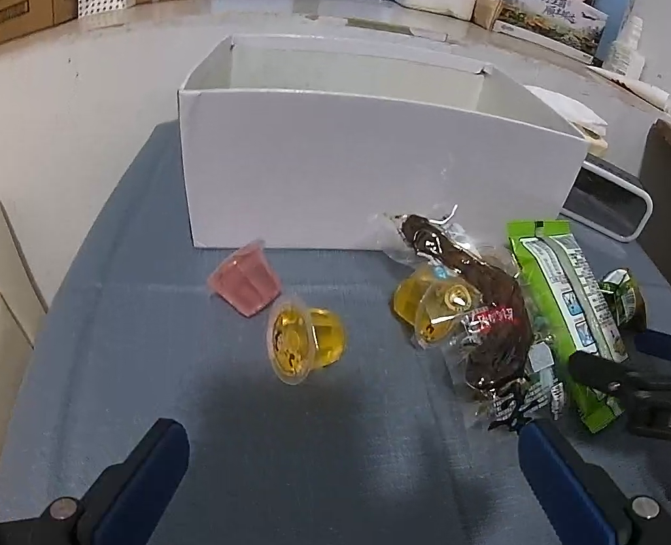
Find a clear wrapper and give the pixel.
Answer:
(485, 330)

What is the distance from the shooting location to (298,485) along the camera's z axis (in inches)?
6.70

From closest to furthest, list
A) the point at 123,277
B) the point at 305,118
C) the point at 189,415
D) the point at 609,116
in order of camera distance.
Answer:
the point at 189,415 < the point at 305,118 < the point at 123,277 < the point at 609,116

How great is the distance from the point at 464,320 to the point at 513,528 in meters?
0.117

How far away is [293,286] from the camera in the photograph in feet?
0.873

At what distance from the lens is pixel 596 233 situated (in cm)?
37.7

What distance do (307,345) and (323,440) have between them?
4.9cm

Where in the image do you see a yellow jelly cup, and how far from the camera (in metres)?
(305,343), 0.201 metres

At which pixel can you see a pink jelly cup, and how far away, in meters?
(244, 286), 0.232 meters

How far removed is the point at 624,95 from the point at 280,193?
0.692 metres

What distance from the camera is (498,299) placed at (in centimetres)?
21.6

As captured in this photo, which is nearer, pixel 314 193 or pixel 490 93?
pixel 314 193

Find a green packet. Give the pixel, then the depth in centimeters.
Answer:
(567, 311), 22.7 centimeters

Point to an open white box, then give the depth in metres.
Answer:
[364,160], 0.246 metres

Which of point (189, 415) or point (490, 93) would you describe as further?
point (490, 93)

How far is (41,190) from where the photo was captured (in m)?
0.554

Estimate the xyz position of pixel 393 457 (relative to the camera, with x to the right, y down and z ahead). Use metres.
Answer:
(0.029, 0.092, 0.186)

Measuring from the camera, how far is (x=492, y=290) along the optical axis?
219 mm

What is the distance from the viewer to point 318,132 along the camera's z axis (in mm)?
231

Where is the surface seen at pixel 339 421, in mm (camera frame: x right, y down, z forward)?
(2, 77, 198)

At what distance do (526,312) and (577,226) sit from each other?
23.7cm

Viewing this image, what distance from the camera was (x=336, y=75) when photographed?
15.33 inches
